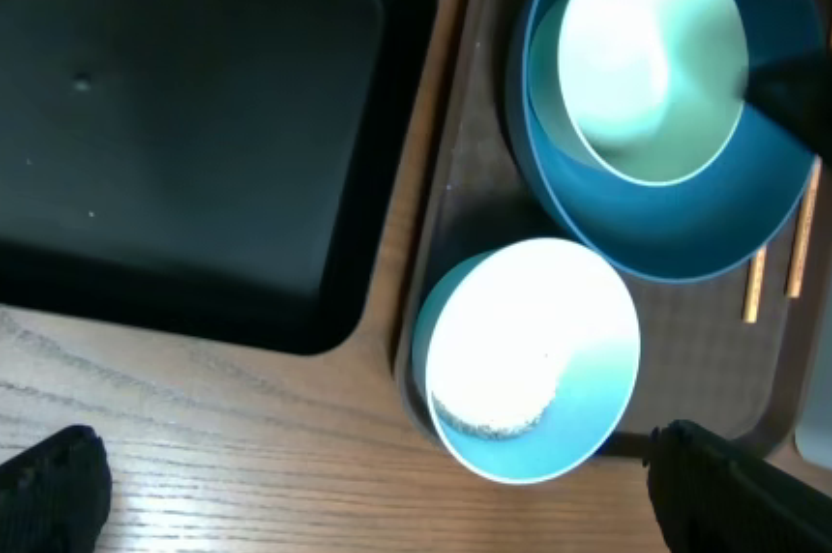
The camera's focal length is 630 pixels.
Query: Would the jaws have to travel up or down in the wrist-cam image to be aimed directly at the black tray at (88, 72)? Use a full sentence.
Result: Shift up, then it points at the black tray at (88, 72).
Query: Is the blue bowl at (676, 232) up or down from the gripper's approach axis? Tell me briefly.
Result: It's down in the gripper's frame.
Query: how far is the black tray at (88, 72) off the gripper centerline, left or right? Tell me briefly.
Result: Something like 121 millimetres left.
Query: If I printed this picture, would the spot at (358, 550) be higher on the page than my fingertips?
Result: No.
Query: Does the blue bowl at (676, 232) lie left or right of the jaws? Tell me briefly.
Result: From what I can see, right.
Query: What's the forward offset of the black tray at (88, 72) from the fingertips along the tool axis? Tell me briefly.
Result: 198 millimetres from the fingertips.
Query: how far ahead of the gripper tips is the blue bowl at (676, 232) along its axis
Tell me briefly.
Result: That'd be 249 millimetres.
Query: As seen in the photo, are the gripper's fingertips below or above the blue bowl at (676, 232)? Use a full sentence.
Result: In the photo, the gripper's fingertips are below the blue bowl at (676, 232).
